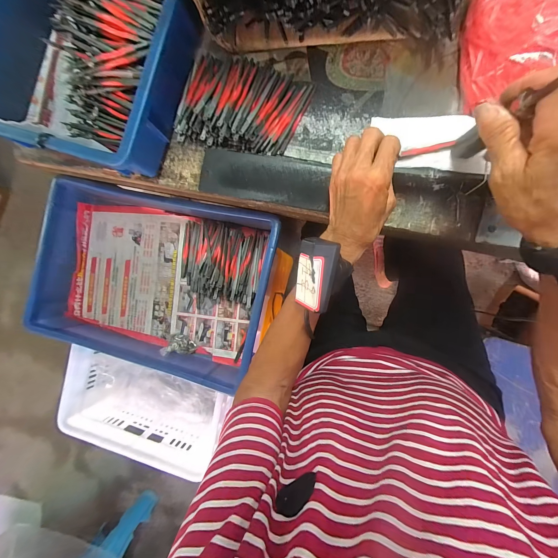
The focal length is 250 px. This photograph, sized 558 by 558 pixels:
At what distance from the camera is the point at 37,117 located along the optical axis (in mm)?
383

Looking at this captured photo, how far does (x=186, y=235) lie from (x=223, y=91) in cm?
23.9

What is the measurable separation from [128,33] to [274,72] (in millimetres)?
174

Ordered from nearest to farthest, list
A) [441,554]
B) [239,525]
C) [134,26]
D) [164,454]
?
[441,554] < [239,525] < [134,26] < [164,454]

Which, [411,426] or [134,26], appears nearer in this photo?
[411,426]

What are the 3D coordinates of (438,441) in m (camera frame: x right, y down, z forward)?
(0.139, 0.142, 0.216)

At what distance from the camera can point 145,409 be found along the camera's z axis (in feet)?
1.932

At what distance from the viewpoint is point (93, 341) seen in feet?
1.440

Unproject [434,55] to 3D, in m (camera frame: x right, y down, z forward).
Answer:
(0.192, -0.275, 0.305)

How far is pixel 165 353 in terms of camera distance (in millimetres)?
426

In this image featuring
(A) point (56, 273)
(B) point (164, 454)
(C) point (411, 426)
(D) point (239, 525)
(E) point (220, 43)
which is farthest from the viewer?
(B) point (164, 454)

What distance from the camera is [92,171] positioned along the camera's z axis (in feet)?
1.252

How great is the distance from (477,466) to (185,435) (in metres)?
0.536

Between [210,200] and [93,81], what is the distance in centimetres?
19.0

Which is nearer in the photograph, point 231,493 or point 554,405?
point 231,493

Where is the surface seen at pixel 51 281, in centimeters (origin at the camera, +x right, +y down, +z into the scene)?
(-40.1, 0.4, 43.6)

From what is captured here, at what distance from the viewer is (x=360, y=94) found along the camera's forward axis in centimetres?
31.9

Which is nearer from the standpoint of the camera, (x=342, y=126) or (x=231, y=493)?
(x=231, y=493)

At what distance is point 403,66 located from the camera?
0.311 m

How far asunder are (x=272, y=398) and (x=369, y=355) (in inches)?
6.21

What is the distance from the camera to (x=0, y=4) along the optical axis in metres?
0.320

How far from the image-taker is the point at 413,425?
0.236 m

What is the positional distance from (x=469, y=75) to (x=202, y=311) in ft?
1.635
